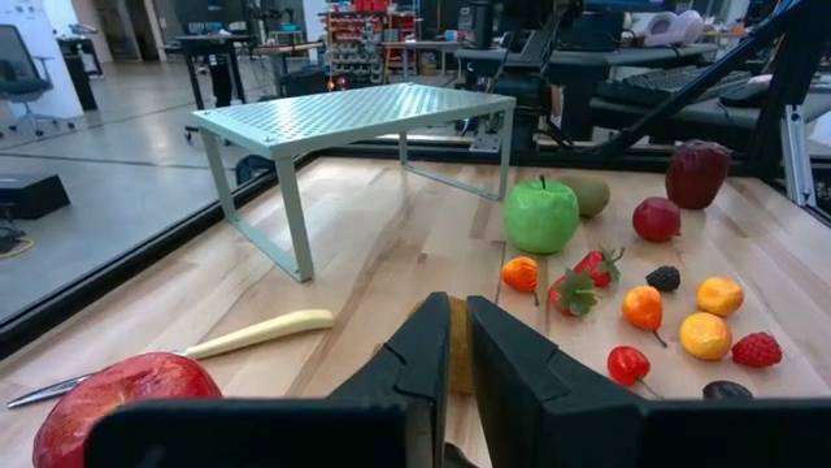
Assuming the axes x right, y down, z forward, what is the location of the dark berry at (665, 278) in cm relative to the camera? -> (17.6, 2.9, 29.8)
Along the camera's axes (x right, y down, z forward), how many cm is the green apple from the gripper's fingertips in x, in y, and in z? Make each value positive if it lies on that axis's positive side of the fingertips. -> (9.0, -4.7, 23.6)
